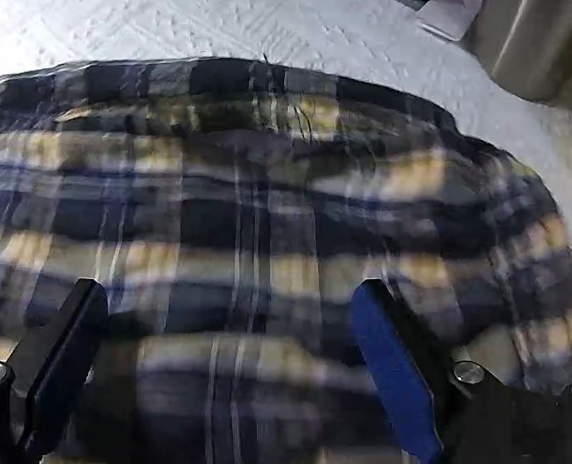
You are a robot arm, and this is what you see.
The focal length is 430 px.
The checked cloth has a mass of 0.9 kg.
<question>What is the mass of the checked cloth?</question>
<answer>0.9 kg</answer>
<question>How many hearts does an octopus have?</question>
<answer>An octopus has three hearts.</answer>
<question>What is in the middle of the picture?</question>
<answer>a piece of plaid fabric</answer>
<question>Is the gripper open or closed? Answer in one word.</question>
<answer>Open</answer>
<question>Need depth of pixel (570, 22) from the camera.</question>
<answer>about 17.4 centimetres</answer>
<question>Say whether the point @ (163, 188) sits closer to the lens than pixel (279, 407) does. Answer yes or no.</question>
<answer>no</answer>
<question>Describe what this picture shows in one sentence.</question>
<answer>A dark blue, grey and yellow plaid cloth lies on a white textured surface, with two dark gripper fingers reaching in from the bottom of the view.</answer>
